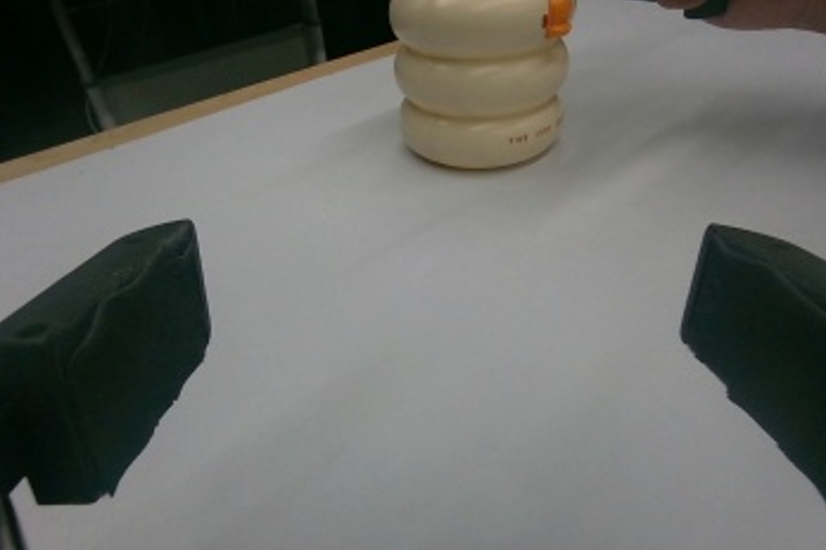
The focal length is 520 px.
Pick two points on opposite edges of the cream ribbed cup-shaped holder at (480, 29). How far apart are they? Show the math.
True size ≈ 9.5 cm
Edge pixels: (397, 74), (566, 74)
Size in pixels = 566 - 397 = 169 px
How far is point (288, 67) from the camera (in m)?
1.911
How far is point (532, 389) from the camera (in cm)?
18.4
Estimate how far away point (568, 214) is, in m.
0.272
